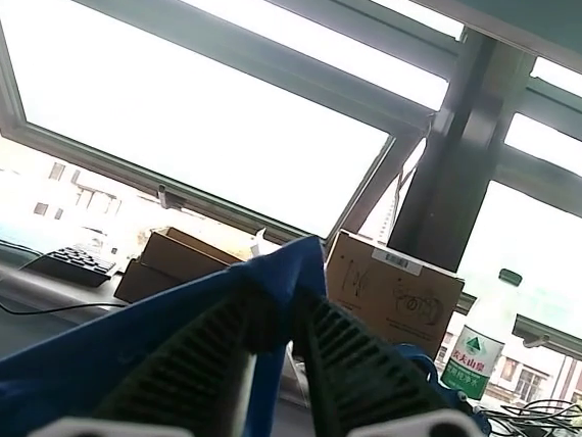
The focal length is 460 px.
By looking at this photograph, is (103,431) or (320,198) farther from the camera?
(320,198)

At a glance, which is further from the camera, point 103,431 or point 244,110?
point 244,110

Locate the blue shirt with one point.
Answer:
[110, 353]

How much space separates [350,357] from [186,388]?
3.4 cm

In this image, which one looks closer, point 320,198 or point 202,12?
point 202,12

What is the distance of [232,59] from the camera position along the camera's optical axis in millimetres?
804

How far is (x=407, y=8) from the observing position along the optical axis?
0.750 metres

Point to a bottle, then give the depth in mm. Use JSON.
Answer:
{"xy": [484, 343], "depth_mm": 684}

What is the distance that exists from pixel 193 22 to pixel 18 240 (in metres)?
0.444

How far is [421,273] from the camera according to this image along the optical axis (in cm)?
67.3

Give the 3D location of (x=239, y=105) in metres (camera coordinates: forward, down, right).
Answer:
(0.905, -0.220, -0.101)

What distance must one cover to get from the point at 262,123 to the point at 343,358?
86.1 cm

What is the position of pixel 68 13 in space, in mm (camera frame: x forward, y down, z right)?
(810, -355, -385)

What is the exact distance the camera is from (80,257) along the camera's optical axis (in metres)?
0.638

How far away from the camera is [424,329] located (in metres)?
0.673

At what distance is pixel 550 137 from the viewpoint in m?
0.828

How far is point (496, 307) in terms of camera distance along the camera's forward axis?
0.701 m

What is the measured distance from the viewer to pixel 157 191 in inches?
40.33

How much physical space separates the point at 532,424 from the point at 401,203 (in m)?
0.382
